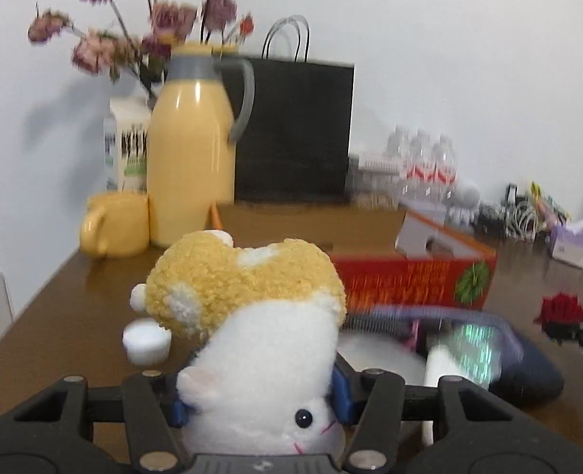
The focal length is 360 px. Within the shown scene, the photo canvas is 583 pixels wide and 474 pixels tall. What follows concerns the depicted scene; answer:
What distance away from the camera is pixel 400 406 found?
0.08 meters

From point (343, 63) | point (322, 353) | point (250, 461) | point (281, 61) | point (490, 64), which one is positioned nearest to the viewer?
point (250, 461)

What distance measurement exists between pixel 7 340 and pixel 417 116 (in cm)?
88.4

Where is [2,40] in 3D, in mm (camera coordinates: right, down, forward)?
(-663, -492, 539)

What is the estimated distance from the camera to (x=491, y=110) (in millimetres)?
827

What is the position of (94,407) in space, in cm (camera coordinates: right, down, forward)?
(-5.7, 4.9, 8.4)

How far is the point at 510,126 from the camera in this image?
2.789 ft

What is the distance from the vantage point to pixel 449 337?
237mm

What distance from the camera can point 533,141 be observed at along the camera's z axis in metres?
0.88

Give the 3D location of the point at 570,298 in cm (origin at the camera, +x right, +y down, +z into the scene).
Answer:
(29.1, 5.5, 28.3)

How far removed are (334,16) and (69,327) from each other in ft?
2.55

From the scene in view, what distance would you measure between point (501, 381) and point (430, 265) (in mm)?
151

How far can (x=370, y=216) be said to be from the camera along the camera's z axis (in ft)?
1.89

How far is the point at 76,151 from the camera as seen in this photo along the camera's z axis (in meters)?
0.67

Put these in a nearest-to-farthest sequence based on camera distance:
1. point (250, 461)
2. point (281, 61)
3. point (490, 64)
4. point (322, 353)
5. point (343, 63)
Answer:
point (250, 461)
point (322, 353)
point (281, 61)
point (343, 63)
point (490, 64)

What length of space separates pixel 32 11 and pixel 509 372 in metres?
1.04

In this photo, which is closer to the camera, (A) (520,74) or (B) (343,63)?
(B) (343,63)

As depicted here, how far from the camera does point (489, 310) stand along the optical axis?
0.41 meters

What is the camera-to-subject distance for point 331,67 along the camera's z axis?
0.62m

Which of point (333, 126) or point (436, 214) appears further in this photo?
point (436, 214)

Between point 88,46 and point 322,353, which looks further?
point 88,46

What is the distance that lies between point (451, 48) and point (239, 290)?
3.002ft

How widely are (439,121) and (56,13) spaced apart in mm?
863
